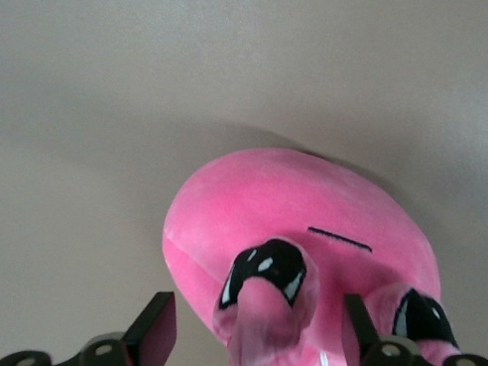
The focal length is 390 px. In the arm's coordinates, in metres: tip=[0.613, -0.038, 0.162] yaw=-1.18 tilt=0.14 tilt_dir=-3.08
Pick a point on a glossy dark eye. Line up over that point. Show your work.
Glossy dark eye: at (266, 272)
Going straight down, the gripper lands at: (257, 323)
Offset right in the picture ≈ 0.005 m
Offset up in the picture ≈ 0.028 m
Picture right, in the arm's axes = (cos(yaw), sin(yaw)) = (cos(-1.18), sin(-1.18)) = (0.381, -0.925)
Picture up, in the arm's axes = (-sin(yaw), cos(yaw)) = (0.925, 0.381)
Move = offset right · picture right + offset up · picture up = 0.005 · (0.381, -0.925) + 0.028 · (0.925, 0.381) = (0.028, 0.006) m
Goal = tip + move = (0.613, -0.038) + (0.028, 0.006) = (0.641, -0.032) m
Length of the move = √(0.028² + 0.006²) = 0.029 m
Lined up before moving (within 0.02 m)? 0.029 ≥ 0.02, so no
